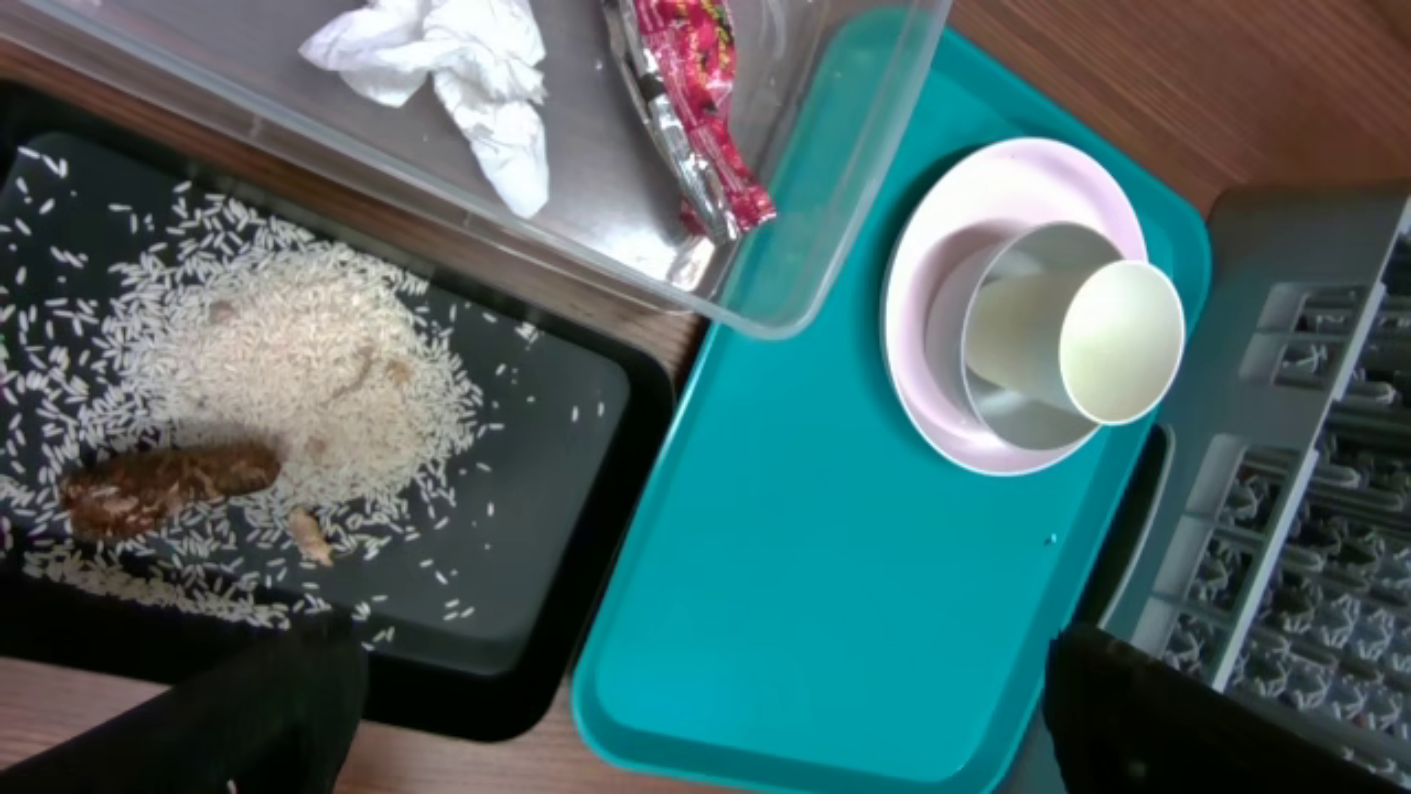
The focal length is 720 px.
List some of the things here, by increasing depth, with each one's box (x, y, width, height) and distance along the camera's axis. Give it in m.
- crumpled white tissue: [300, 0, 249, 218], 0.249 m
- brown food piece: [60, 443, 220, 97], 0.265 m
- clear plastic bin: [0, 0, 950, 337], 0.273 m
- white rice pile: [0, 185, 500, 441], 0.285 m
- red snack wrapper: [626, 0, 150, 232], 0.302 m
- brown food piece: [289, 507, 44, 60], 0.306 m
- white paper cup: [963, 225, 221, 201], 0.317 m
- black baking tray: [0, 84, 675, 657], 0.341 m
- gray dish rack: [1098, 183, 313, 604], 0.381 m
- pink bowl: [882, 139, 264, 337], 0.392 m
- teal plastic tray: [573, 13, 637, 779], 0.401 m

